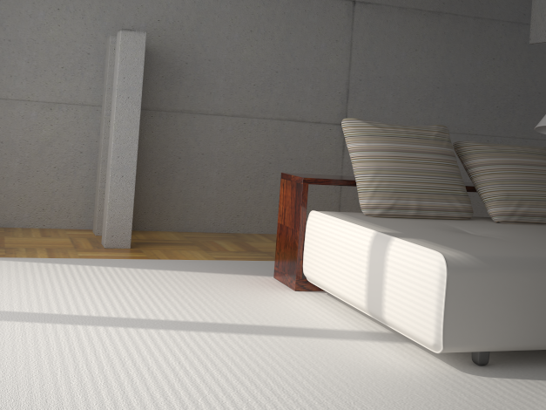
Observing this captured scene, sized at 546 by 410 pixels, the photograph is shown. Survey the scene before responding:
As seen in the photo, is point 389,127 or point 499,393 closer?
point 499,393

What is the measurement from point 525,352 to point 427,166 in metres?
1.39

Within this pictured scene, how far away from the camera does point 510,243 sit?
156 inches

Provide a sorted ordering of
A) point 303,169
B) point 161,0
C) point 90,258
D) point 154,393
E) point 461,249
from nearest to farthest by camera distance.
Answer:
point 154,393 < point 461,249 < point 90,258 < point 161,0 < point 303,169

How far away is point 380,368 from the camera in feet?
11.5

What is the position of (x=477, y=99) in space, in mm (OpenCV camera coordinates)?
(2142, -1107, 8020)

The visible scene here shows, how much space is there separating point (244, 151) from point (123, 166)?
1.59 meters

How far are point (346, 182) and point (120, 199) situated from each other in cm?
191

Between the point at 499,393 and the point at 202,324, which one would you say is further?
the point at 202,324

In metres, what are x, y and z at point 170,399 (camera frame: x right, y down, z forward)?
(-0.38, 0.71, 2.91)

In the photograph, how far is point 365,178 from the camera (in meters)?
4.78

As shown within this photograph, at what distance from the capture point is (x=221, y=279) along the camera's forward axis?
202 inches

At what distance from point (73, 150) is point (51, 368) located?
3825 mm

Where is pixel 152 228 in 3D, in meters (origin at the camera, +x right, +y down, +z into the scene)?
(-1.09, 0.20, 7.03)

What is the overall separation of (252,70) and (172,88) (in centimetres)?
78

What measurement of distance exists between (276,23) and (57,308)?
13.1 feet

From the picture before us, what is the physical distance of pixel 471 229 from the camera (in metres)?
4.52

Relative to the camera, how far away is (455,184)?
494 cm

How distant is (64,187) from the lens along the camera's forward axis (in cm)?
671

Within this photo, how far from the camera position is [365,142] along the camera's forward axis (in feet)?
16.0

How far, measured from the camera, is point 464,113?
7990mm

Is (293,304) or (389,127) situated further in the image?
(389,127)

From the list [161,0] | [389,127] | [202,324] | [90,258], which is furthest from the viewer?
[161,0]
